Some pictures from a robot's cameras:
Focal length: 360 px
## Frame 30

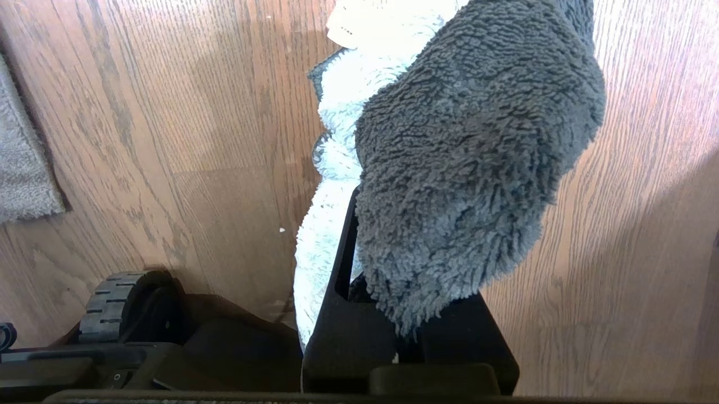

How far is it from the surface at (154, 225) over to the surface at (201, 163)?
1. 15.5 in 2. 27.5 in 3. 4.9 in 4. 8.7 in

3

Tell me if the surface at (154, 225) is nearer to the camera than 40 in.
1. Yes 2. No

1

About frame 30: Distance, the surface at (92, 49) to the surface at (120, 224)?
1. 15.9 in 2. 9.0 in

2

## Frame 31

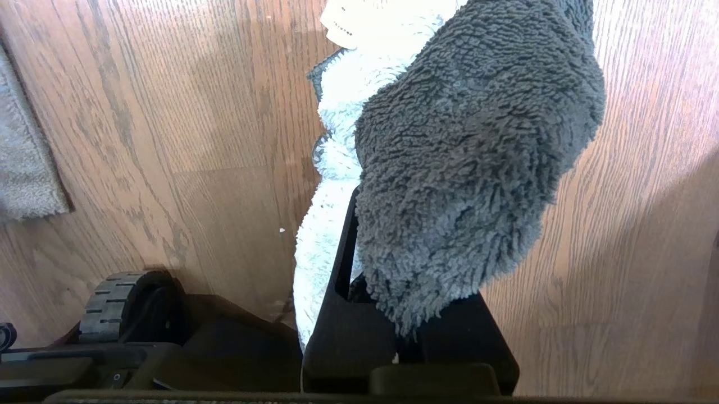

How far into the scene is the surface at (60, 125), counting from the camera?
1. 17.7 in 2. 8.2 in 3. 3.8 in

1

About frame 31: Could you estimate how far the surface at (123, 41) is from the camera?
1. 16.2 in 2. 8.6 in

1

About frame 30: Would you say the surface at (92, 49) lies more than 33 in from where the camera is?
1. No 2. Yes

1

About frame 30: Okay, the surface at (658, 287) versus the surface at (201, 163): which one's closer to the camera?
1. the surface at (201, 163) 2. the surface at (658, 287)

1

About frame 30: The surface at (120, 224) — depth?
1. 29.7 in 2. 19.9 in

2

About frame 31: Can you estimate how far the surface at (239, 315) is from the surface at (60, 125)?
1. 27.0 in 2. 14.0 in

2

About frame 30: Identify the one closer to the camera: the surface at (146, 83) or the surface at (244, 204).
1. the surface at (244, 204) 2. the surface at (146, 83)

2

